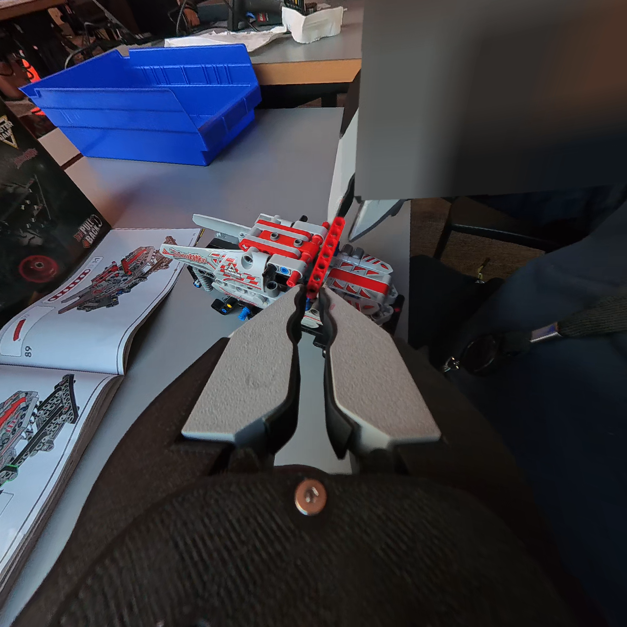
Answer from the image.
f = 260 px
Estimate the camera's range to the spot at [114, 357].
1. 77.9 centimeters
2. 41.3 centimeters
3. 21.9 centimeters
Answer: 3
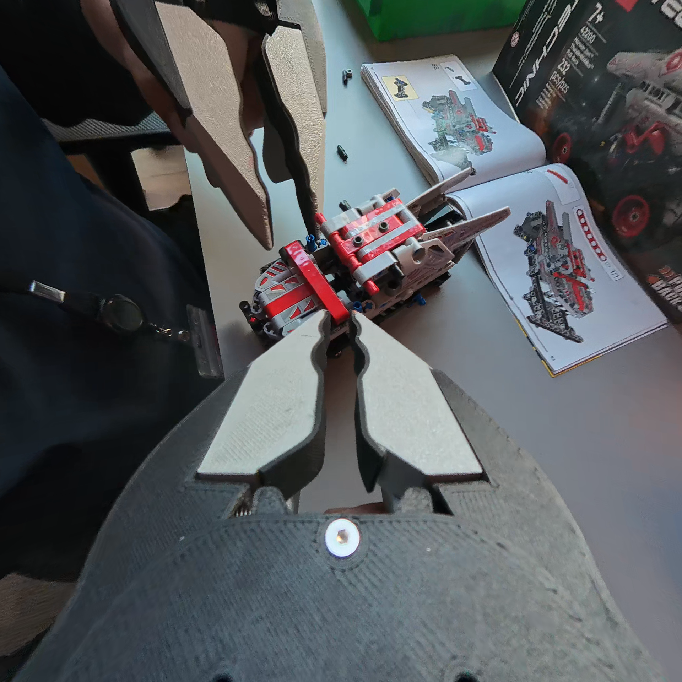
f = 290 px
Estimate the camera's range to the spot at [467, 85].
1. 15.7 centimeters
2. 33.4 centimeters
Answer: 2
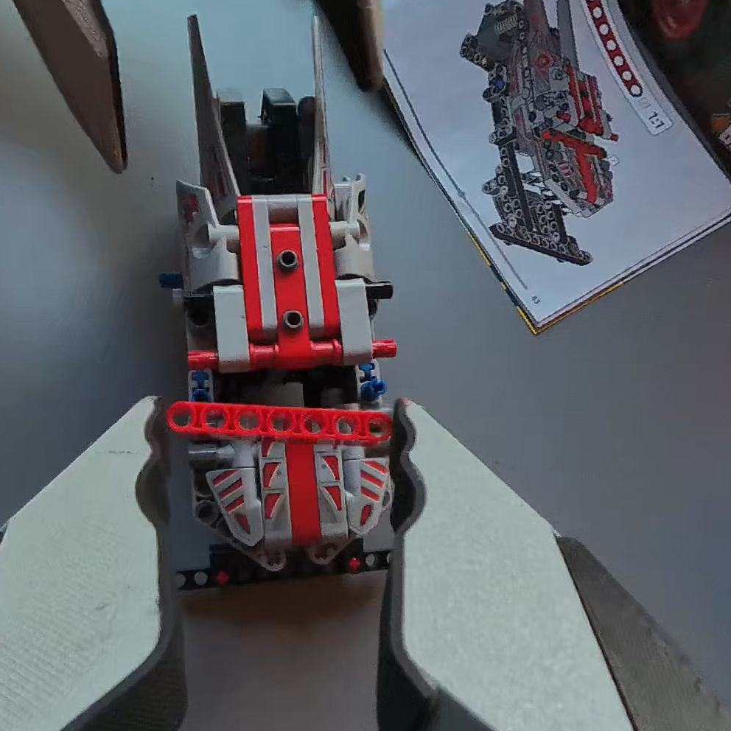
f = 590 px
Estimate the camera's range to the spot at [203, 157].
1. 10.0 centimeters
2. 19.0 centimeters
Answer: 2
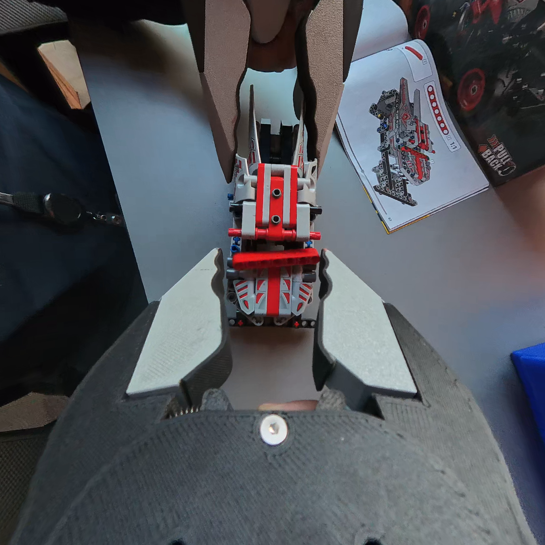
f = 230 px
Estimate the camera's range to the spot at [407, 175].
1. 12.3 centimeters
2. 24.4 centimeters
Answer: 2
